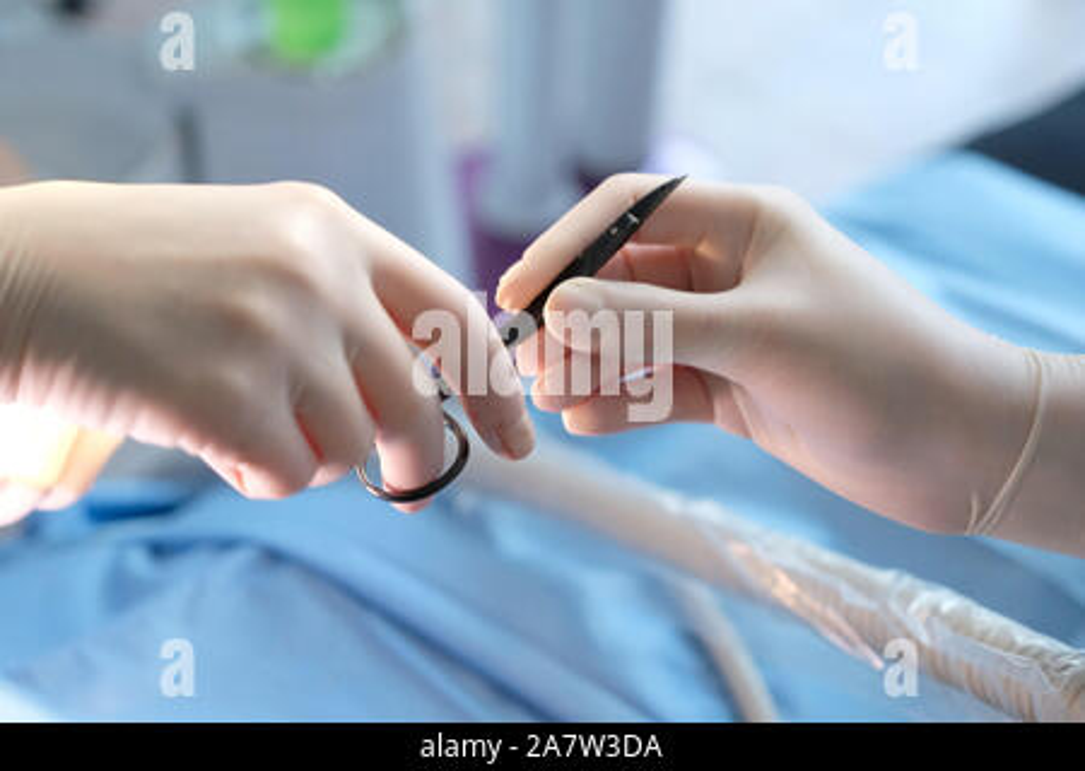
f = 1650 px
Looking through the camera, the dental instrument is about 0.476 m away.
